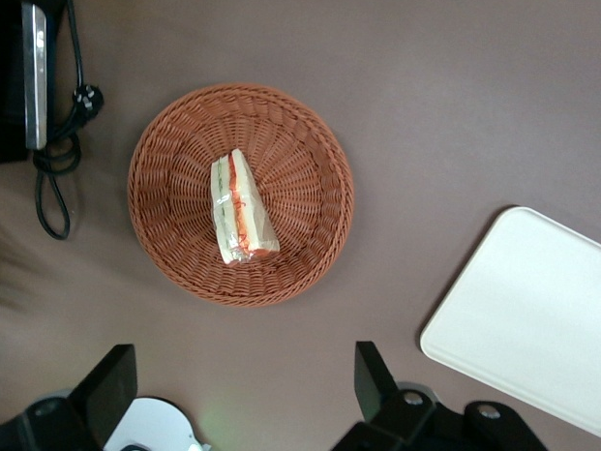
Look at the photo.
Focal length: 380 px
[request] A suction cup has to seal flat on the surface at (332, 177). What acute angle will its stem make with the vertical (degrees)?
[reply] 63°.
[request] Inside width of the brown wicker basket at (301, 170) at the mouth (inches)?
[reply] 10.7 in.
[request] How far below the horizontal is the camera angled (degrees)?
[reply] 75°.
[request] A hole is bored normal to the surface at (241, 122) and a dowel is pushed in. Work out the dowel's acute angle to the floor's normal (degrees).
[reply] 1°.
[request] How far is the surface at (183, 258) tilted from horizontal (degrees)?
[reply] 57°.
